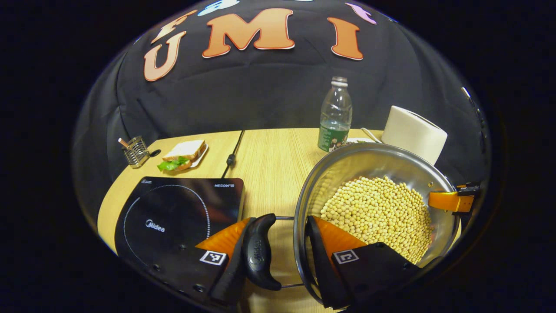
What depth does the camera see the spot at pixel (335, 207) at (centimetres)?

17.6

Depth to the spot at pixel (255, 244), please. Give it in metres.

0.086

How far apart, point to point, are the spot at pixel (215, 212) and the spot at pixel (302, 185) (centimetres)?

17.0

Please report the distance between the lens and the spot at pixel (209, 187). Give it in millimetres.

199

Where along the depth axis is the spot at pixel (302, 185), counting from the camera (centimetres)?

26.6

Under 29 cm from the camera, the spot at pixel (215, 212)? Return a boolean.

True

